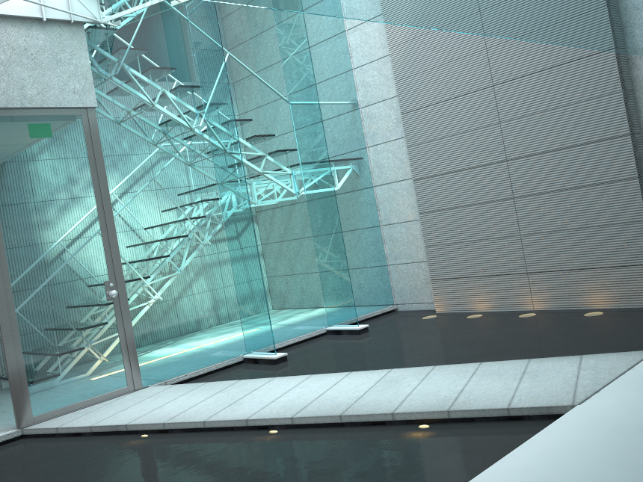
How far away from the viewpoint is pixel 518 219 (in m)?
5.40

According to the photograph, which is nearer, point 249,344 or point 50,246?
point 50,246

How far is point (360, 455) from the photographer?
286 cm

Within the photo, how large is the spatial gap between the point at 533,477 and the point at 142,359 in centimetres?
327

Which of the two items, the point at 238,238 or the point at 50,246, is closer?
the point at 50,246

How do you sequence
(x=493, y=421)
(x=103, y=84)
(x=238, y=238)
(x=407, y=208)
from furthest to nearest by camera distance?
(x=407, y=208)
(x=238, y=238)
(x=103, y=84)
(x=493, y=421)

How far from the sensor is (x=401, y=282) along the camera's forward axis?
6.62 meters

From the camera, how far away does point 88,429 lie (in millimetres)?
3960

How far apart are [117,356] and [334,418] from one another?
6.70ft

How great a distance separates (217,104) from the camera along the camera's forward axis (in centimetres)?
523

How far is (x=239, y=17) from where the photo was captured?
5722 millimetres

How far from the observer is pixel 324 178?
583cm

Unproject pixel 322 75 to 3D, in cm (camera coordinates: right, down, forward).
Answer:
(1, -161, 635)

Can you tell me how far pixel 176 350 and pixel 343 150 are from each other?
2.58 meters

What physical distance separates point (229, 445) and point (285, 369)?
1.54 metres

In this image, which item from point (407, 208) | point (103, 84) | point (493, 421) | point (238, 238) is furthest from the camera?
point (407, 208)

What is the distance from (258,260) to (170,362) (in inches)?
39.1

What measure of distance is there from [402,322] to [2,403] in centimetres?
333

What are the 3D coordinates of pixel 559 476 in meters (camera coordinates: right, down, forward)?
(0.77, 0.76, 2.19)

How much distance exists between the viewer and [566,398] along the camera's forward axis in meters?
2.93

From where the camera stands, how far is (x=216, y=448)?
3304 mm

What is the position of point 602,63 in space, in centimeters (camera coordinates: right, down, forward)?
(202, -127, 472)
